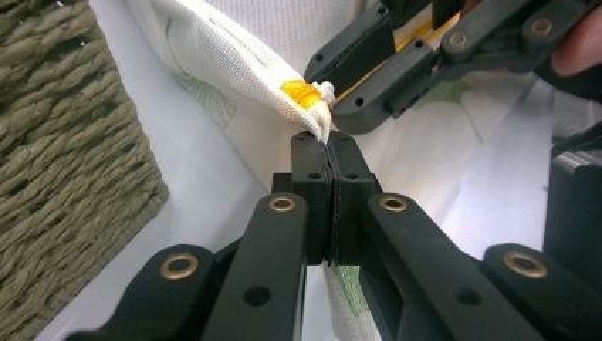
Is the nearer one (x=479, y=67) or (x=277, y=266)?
(x=277, y=266)

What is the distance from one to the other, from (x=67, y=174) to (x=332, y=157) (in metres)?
0.078

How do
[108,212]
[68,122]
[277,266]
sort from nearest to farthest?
[277,266]
[68,122]
[108,212]

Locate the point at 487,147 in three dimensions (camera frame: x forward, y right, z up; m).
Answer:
(0.203, 0.124, 0.016)

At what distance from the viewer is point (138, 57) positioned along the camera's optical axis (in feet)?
0.635

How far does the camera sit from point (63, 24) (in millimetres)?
66

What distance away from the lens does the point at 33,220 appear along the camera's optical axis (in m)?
0.085

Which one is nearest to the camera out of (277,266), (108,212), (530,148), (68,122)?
(277,266)

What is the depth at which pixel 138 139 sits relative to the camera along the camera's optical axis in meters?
0.105

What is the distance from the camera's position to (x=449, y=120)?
206mm

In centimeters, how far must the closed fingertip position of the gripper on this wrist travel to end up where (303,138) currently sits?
0.8

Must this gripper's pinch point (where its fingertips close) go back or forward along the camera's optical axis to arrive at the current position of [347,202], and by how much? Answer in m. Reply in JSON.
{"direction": "back", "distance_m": 0.024}

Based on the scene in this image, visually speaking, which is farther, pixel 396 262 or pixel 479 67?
pixel 479 67

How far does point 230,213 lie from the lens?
146mm

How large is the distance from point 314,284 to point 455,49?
0.361 feet

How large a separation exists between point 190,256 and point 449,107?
0.202 m

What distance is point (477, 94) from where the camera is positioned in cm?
21.6

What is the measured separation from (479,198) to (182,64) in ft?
0.592

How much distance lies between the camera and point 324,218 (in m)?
0.086

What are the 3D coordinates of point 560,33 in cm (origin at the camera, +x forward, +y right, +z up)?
(10.3, 8.7, 4.6)

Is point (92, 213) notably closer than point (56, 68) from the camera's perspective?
No

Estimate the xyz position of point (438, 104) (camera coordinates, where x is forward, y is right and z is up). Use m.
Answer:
(0.209, 0.093, 0.045)

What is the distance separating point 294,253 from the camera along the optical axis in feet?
0.201

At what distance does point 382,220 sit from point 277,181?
0.127ft

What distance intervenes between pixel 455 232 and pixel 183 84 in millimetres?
174

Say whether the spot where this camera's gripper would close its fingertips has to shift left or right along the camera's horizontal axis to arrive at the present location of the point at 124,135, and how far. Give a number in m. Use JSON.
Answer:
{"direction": "left", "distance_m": 0.061}

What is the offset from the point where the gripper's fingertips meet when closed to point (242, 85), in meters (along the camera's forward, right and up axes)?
(0.009, -0.027, 0.027)
